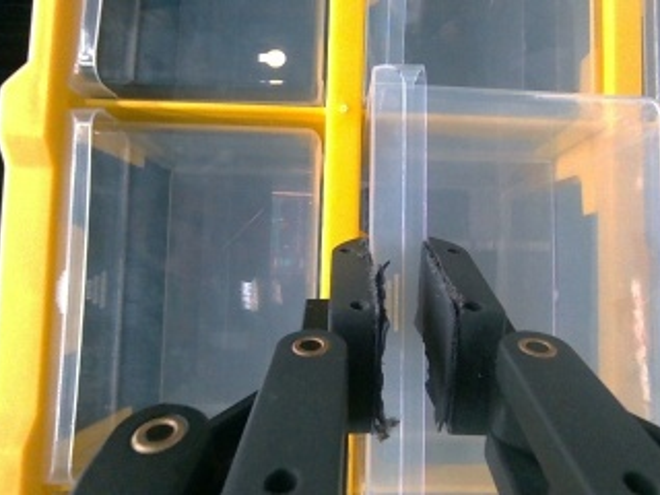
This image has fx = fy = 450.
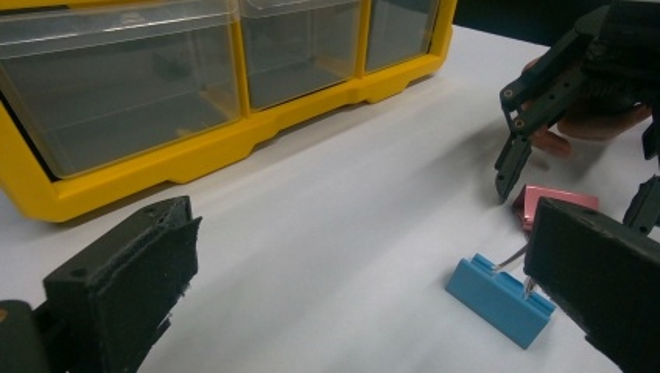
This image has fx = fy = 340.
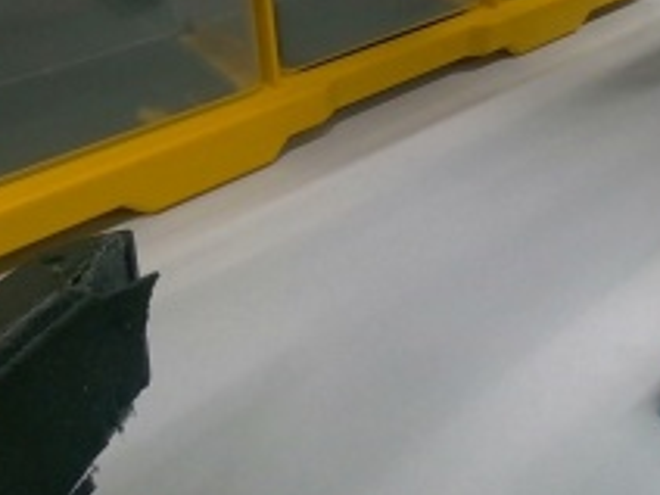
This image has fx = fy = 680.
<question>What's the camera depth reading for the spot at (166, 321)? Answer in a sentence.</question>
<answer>I'd estimate 205 mm.</answer>
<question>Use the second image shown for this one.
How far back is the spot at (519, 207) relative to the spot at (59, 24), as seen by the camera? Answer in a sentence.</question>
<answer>That's about 75 mm.</answer>
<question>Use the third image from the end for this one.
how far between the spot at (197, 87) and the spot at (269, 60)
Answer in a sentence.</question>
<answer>I get 27 mm.</answer>
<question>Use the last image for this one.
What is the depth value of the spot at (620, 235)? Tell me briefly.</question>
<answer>Approximately 221 mm.</answer>
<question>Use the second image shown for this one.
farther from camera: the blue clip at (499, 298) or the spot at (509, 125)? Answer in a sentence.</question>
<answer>The spot at (509, 125) is farther.</answer>
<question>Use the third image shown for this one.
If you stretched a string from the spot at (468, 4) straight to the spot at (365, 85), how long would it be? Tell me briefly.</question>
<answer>About 71 mm, straight-line.</answer>
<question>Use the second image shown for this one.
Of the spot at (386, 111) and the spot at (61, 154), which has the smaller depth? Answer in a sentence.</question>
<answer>The spot at (61, 154) is closest.</answer>
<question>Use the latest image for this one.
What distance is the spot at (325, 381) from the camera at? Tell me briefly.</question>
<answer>Roughly 185 mm.</answer>
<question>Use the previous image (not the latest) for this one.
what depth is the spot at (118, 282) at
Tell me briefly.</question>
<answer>63 mm or so.</answer>
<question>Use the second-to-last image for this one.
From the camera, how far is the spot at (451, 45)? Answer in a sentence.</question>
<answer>I'd estimate 480 mm.</answer>
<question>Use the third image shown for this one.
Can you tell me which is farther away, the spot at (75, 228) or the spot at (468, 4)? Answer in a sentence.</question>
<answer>The spot at (468, 4) is the farther one.</answer>
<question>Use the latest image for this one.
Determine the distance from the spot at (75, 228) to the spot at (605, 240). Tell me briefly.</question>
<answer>roughly 177 mm</answer>
